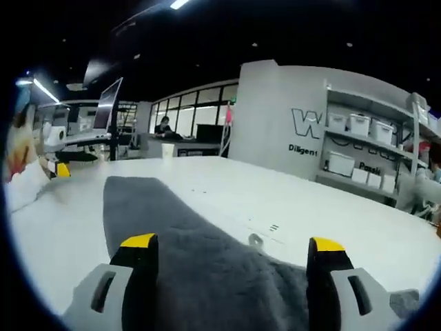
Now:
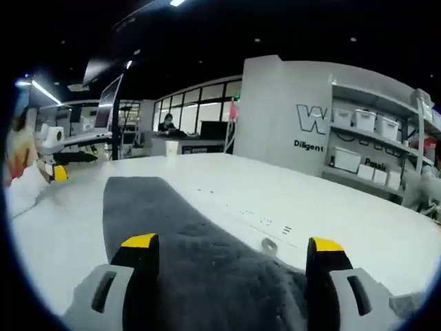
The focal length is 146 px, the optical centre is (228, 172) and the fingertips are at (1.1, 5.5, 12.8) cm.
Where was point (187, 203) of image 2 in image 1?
[183, 203]
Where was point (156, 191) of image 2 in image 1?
[153, 191]
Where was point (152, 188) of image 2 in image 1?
[149, 188]
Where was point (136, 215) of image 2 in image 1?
[134, 214]
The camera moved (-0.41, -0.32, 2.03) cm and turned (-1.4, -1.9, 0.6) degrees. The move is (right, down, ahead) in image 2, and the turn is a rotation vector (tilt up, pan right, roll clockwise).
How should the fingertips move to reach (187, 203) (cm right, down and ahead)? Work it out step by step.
Same point in image 1: (183, 203)
Lens distortion: small
With the camera's turn undone = (183, 203) rotated by (1.4, 1.9, -0.6) degrees = (189, 199)
Parallax in y = 199 - 203 = -4 px, too small to triangulate
Estimated depth ≈ 27.7 cm
Right of the camera ≈ -8.2 cm
Down from the camera ≈ 6.0 cm
From the fingertips = (right, down, depth) - fingertips = (-8.2, 6.0, 27.7) - (1.1, 5.5, 12.8) = (-9.3, 0.5, 14.9) cm
Between the fingers? no
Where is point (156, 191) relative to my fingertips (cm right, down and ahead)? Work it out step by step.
Same point in image 1: (153, 191)
Lens distortion: small
With the camera's turn undone = (153, 191) rotated by (1.4, 1.9, -0.6) degrees = (159, 188)
Parallax in x = 159 - 156 = 3 px, too small to triangulate
Estimated depth ≈ 29.9 cm
Right of the camera ≈ -16.2 cm
Down from the camera ≈ 4.2 cm
From the fingertips = (right, down, depth) - fingertips = (-16.2, 4.2, 29.9) - (1.1, 5.5, 12.8) = (-17.3, -1.3, 17.1) cm
Between the fingers? no
